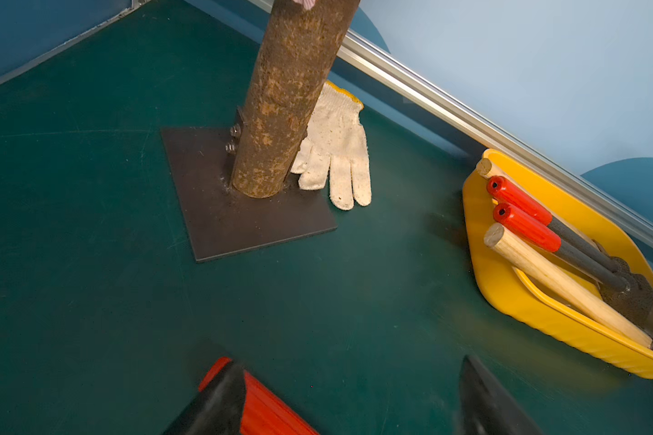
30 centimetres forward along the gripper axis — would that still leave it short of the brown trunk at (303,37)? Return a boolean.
False
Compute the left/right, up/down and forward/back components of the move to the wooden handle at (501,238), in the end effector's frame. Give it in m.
0.146 metres right, 0.087 metres down, 0.183 metres forward.
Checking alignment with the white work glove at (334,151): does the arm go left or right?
Left.
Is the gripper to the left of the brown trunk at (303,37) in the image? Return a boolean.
False
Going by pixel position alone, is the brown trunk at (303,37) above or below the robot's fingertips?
Above.
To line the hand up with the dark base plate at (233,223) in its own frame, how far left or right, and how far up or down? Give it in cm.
10.4 centimetres left, 6.1 centimetres down.
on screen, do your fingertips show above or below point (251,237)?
Below.
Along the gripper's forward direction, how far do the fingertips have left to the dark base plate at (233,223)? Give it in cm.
~16.8 centimetres.
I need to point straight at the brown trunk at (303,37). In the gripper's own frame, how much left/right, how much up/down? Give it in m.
0.030 metres left, 0.081 metres up.
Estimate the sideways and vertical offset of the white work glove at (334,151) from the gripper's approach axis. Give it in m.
0.021 metres left, 0.048 metres down.
